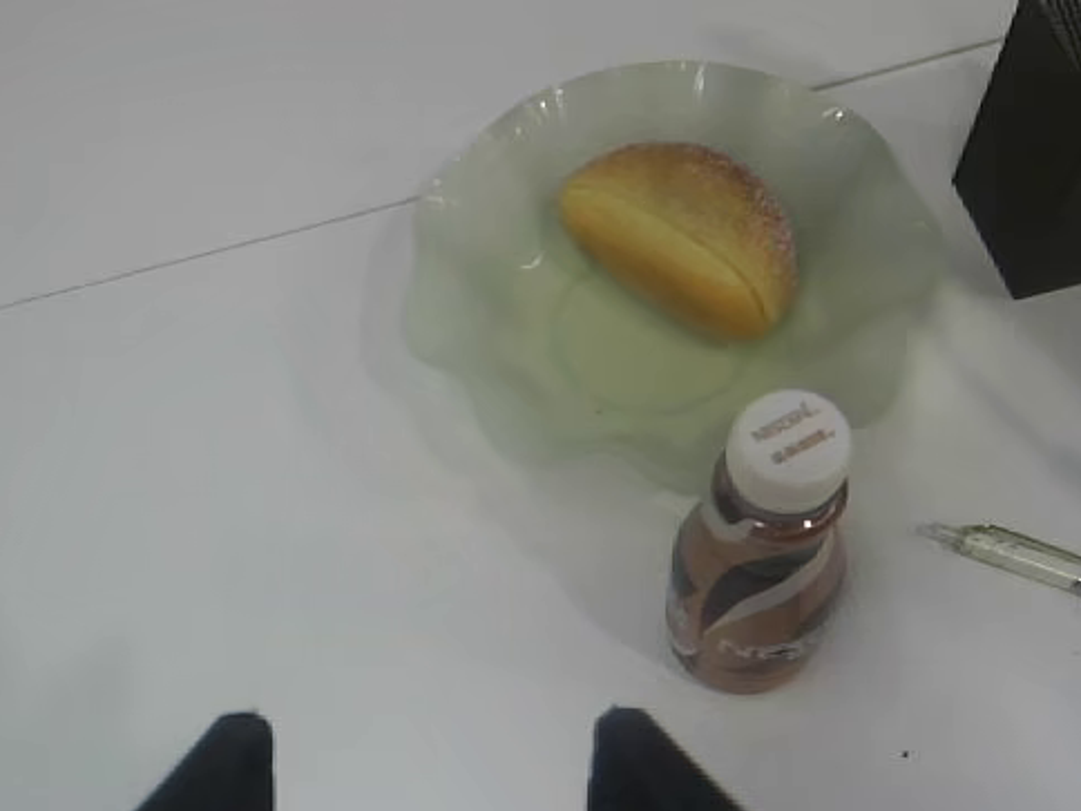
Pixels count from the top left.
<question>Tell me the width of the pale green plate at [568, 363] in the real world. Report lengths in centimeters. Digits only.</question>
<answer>22</answer>
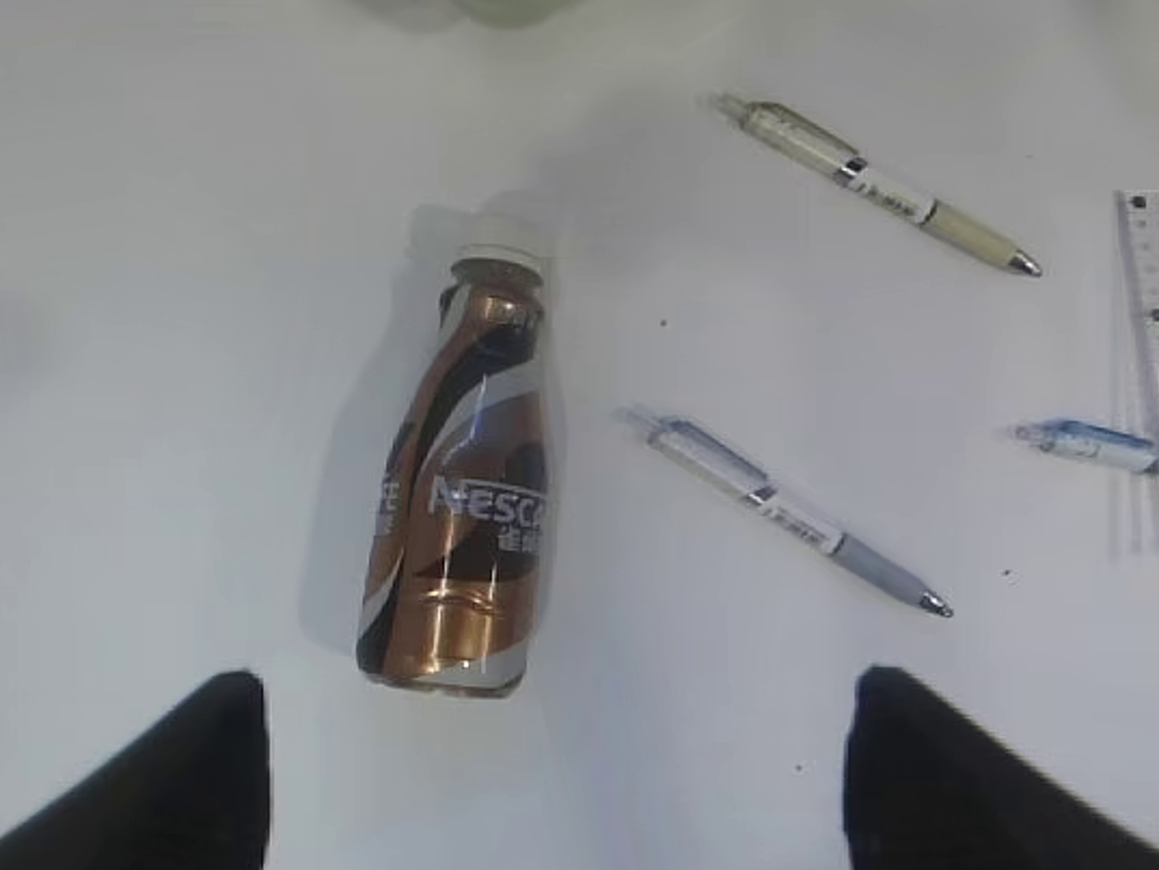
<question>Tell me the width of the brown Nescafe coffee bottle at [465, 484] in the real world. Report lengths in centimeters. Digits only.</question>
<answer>5</answer>
